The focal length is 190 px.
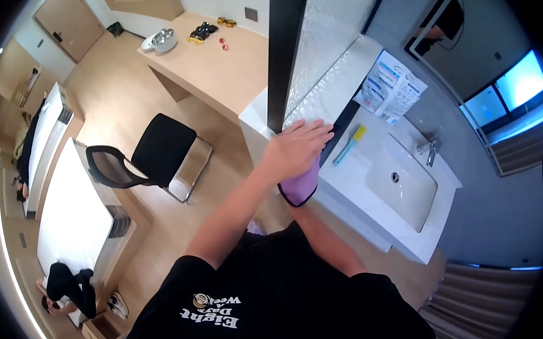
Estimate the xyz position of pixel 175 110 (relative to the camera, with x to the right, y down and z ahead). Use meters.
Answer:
(-0.917, -0.571, 1.610)

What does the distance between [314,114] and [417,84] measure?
1.762 ft

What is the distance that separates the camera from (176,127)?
3.801ft

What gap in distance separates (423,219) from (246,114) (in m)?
0.930

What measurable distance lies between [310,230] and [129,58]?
10.402 feet

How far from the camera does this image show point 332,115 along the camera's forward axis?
0.447 meters

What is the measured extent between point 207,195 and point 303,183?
1163 millimetres

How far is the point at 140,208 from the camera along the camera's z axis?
55.16 inches

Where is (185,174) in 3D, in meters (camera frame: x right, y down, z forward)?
(-0.753, 0.047, 1.556)

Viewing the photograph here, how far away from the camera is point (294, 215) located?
530 millimetres

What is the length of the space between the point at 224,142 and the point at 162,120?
1.744ft

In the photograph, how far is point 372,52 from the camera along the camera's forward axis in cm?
52.7

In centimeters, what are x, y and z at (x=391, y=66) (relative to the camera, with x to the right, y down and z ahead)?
(47.1, -40.1, 55.5)

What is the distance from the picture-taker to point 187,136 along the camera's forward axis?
114.8cm

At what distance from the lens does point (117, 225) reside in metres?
1.010

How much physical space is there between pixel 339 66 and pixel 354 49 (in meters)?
0.128

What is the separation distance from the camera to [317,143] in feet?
1.320

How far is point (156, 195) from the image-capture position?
4.576 ft
